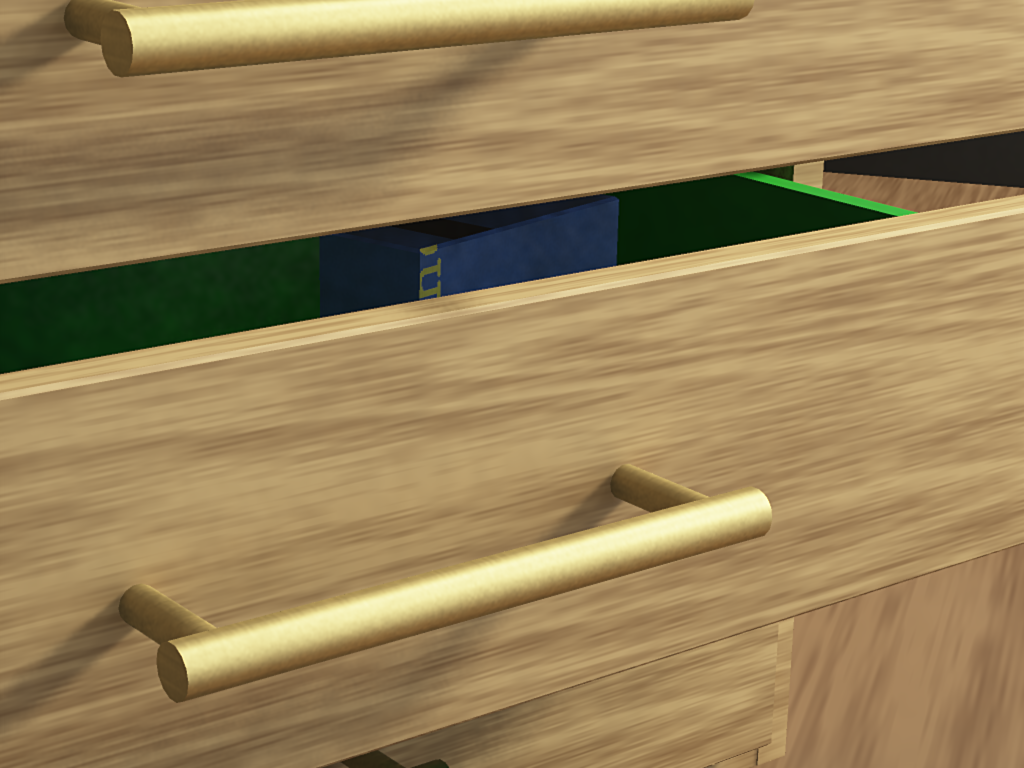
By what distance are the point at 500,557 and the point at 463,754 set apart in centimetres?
21.1

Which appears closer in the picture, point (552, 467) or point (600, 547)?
point (600, 547)

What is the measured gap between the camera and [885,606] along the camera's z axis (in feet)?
2.81

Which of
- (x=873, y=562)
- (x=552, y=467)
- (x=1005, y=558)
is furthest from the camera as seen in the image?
(x=1005, y=558)

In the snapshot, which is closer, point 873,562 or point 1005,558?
point 873,562

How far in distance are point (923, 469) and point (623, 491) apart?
10.4 centimetres

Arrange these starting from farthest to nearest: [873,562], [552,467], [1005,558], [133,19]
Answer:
[1005,558]
[873,562]
[552,467]
[133,19]

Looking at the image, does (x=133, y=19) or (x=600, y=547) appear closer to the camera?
(x=133, y=19)

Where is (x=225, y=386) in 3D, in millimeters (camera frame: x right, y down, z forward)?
(-53, 0, 416)

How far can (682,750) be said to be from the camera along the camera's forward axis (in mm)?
683

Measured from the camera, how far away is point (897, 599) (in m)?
0.86

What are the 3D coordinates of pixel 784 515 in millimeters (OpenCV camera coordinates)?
(64, 31, 523)

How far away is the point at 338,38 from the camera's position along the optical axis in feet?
1.27

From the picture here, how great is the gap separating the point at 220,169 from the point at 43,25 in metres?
0.05

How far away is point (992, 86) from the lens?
21.73 inches

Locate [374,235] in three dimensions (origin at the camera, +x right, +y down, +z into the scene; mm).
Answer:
(-31, -34, 512)

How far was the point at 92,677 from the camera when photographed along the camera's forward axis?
16.28 inches

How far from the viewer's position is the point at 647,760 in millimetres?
674

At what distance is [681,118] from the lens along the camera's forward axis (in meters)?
0.49

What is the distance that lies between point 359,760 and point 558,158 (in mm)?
193

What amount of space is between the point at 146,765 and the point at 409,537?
69 millimetres

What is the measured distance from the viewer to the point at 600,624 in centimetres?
49.3

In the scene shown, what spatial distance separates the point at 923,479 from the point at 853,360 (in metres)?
0.04
